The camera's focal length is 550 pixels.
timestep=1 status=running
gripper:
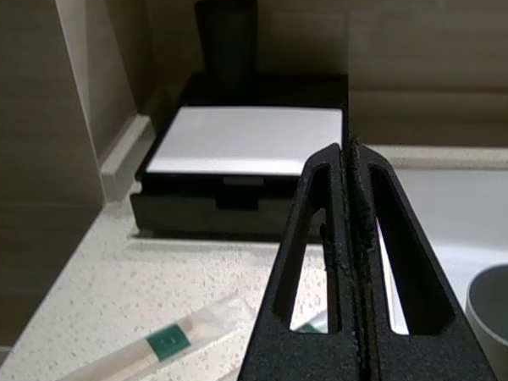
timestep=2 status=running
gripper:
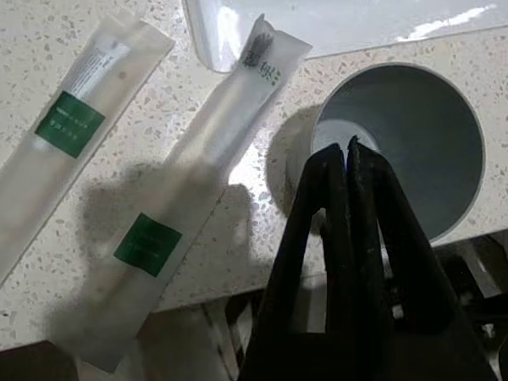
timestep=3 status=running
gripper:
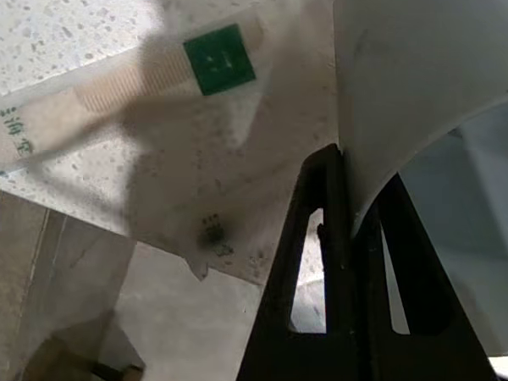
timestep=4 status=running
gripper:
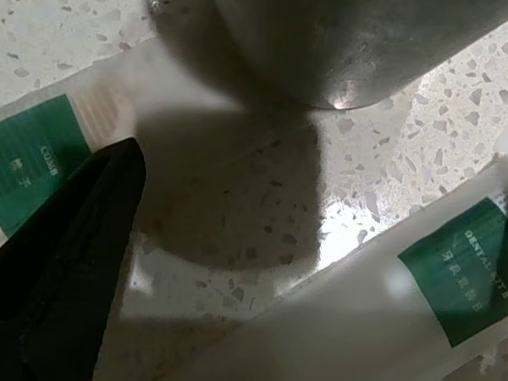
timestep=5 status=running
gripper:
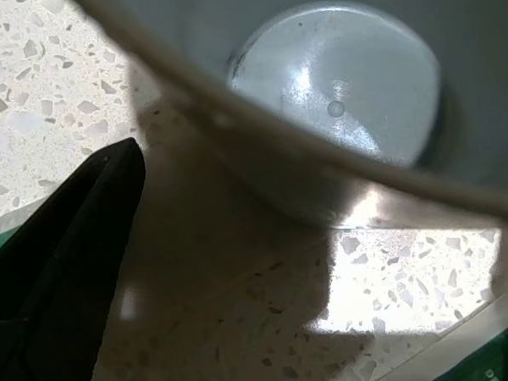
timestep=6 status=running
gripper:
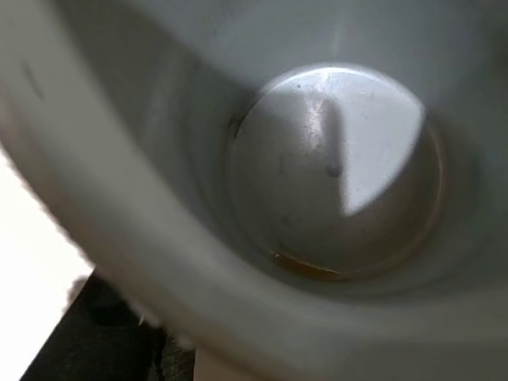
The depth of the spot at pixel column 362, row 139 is 151 millimetres.
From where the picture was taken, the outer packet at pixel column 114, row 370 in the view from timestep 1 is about 442 millimetres away.
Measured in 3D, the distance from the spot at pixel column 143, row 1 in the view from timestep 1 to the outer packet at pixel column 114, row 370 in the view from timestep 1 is 502 millimetres.
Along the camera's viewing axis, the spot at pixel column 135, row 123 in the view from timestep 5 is 140 millimetres out.
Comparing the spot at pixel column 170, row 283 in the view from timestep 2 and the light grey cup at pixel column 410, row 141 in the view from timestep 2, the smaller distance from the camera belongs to the light grey cup at pixel column 410, row 141 in the view from timestep 2.
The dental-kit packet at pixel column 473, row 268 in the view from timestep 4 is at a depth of 128 millimetres.
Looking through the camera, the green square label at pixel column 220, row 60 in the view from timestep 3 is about 271 millimetres away.
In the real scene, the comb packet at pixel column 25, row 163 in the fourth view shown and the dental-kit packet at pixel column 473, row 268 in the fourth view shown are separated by 115 millimetres, point to point.
